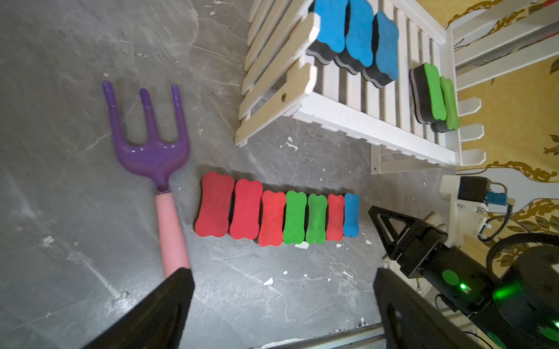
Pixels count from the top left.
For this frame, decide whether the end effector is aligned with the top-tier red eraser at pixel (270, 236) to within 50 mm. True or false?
False
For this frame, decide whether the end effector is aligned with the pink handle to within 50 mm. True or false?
False
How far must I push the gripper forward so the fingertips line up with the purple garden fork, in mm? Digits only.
136
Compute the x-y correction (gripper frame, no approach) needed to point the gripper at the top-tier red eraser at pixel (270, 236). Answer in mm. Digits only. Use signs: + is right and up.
-13, -106
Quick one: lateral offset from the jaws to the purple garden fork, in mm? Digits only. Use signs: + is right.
-143
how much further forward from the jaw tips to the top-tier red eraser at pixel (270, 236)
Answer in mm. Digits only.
133
